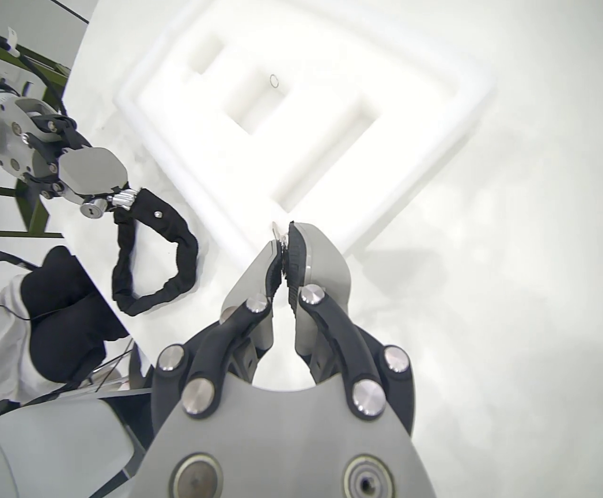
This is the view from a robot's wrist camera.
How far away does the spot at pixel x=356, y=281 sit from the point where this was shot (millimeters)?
212 mm.
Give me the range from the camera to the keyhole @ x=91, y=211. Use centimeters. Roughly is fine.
19 cm.
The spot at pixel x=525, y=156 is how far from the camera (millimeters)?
157 mm.
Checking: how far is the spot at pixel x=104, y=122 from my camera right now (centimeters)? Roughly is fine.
36 cm.
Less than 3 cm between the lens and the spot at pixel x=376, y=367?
No.
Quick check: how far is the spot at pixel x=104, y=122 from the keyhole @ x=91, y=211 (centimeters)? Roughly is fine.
30 cm.
